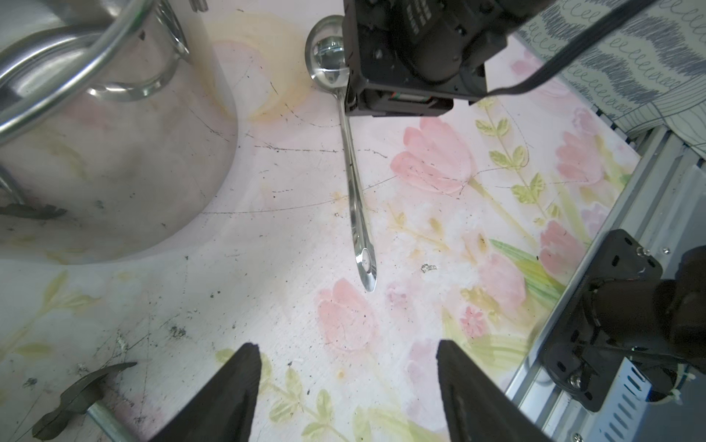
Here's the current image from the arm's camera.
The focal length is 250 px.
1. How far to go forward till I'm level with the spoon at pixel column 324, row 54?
That'd be 10.8 inches.
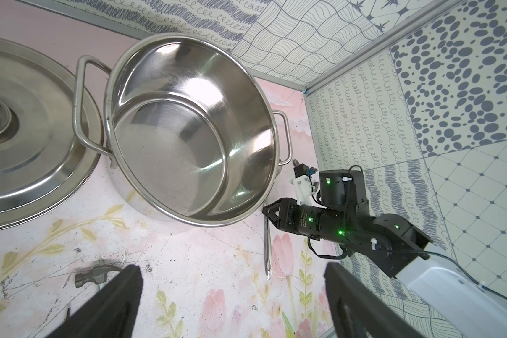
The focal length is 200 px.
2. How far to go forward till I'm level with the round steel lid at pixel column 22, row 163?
That'd be 7.3 inches.
